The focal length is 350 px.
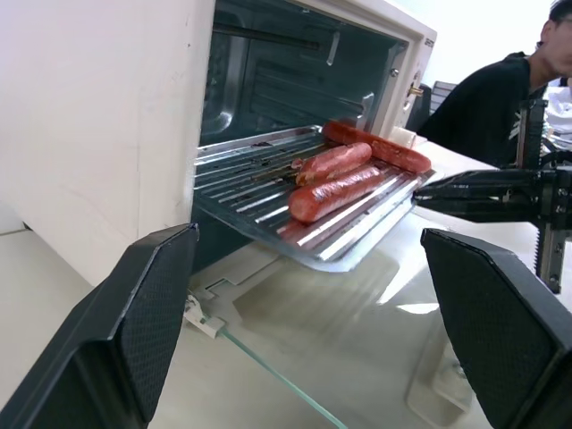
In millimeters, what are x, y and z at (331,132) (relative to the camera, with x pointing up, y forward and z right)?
(90, 381, 49)

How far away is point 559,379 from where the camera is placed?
5.7 cm

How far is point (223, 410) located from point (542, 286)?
16.0cm

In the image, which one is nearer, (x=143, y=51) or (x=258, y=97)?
(x=143, y=51)

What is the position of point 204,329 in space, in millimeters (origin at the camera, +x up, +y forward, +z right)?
(-64, 196, -45)

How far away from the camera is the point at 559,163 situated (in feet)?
0.694

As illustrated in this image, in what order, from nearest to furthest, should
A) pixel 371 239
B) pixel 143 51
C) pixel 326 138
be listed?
pixel 143 51 < pixel 371 239 < pixel 326 138

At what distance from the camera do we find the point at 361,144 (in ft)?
1.055

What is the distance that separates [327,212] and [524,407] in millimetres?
162

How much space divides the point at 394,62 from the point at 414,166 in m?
0.106

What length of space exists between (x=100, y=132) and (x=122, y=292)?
117 millimetres

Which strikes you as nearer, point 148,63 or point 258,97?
point 148,63

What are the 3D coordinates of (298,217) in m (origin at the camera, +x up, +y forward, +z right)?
(-0.001, 0.210, 0.008)

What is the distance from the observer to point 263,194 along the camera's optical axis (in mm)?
238

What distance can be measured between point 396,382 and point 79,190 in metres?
0.214

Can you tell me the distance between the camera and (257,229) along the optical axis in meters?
0.188

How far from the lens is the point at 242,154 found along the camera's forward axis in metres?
0.306

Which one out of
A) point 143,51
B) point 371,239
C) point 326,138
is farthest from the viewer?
point 326,138

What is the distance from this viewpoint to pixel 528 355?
2.43 inches

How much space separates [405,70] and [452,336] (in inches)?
12.33

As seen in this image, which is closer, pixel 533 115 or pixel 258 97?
pixel 533 115

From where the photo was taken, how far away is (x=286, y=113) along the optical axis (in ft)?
1.421

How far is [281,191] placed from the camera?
0.811 ft
